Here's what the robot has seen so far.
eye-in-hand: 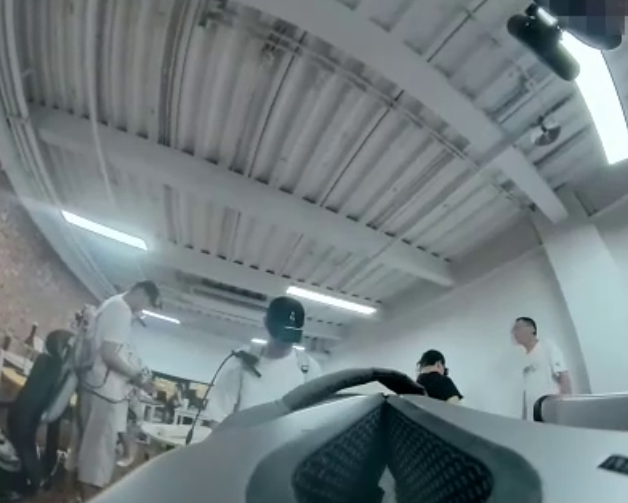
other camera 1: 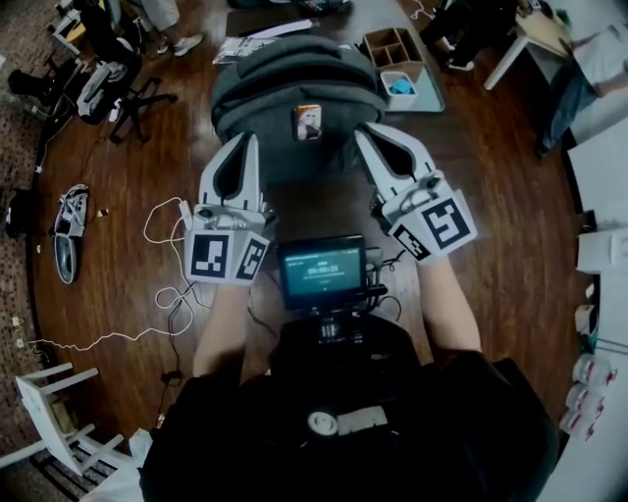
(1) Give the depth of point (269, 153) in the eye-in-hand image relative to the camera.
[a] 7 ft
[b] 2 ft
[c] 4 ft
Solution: a
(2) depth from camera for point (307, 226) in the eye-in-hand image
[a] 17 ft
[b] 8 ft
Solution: b
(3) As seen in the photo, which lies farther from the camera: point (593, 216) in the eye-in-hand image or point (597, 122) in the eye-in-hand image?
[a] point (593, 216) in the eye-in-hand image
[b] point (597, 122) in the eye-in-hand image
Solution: a
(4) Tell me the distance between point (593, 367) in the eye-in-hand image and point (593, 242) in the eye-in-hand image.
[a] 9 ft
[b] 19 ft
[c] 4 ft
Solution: c
